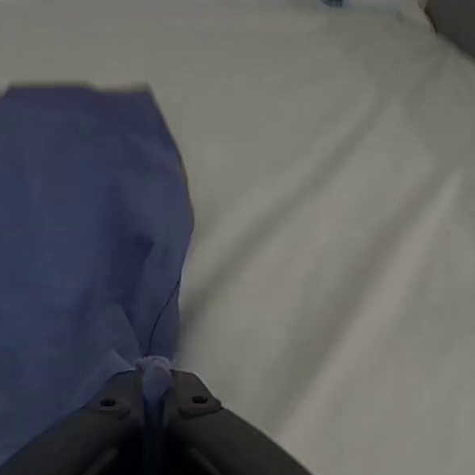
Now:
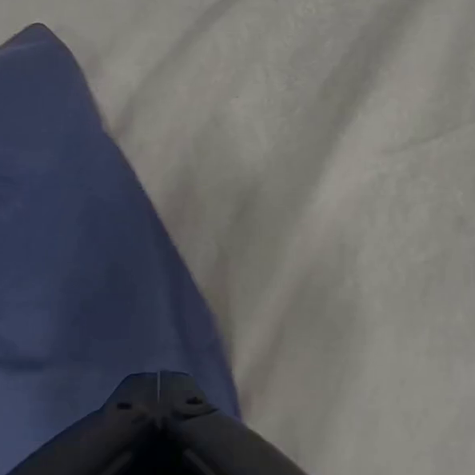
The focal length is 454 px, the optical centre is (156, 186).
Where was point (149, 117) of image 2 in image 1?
[209, 313]
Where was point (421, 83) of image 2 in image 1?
[394, 294]
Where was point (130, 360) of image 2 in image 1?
out of view
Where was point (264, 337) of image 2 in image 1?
hidden
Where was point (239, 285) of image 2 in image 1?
[268, 434]
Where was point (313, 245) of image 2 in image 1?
[315, 409]
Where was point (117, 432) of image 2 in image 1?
on the gripper
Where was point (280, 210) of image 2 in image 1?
[295, 386]
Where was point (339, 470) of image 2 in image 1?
out of view
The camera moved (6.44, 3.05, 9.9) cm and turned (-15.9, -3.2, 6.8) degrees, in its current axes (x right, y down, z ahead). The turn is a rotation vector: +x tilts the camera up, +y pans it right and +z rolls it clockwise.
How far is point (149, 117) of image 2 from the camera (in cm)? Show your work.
Same point in image 1: (209, 313)
Lens distortion: small
Without the rotation = (209, 313) rotated by (15.9, 3.2, -6.8) degrees = (240, 176)
Disparity in x = 240 - 149 = 91 px
Pixels from centre = 240 - 156 = 84 px
Depth = (focal length · move right - pixels from centre · move ahead) / disparity = (454 · 6.44 - 84 · 9.9) / 91 = (2923.76 - 831.6) / 91 = 2092.16 / 91 = 23.0 cm
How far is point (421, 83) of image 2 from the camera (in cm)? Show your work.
Same point in image 1: (394, 294)
Lens distortion: too large to triangulate
Depth ≈ 22.6 cm
